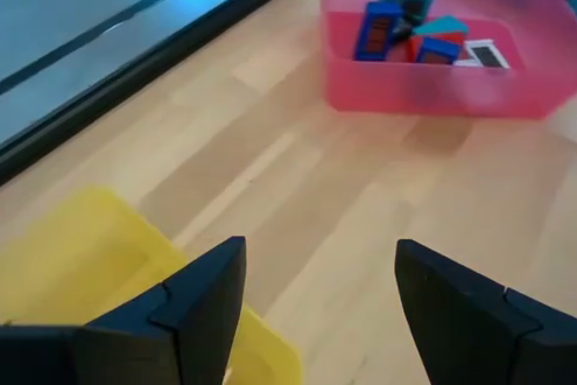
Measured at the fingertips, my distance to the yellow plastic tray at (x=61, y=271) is 242 mm.
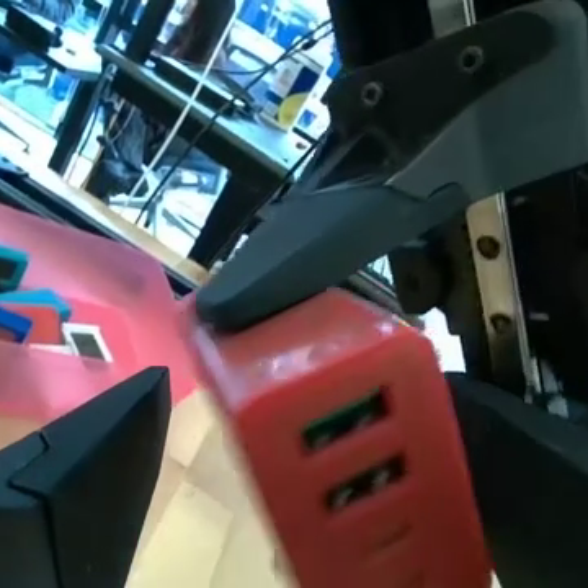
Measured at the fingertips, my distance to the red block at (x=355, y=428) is 35 mm.
